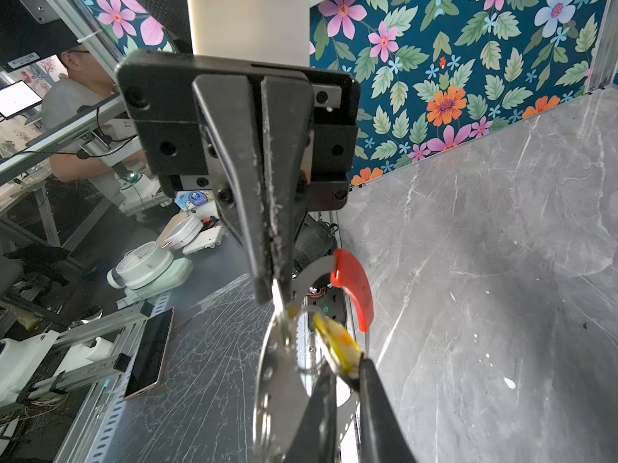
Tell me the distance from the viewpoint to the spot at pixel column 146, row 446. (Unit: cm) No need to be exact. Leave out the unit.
48

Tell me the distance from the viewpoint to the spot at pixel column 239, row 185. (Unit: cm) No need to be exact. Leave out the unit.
9

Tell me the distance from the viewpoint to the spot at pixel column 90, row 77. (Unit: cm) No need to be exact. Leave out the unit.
110

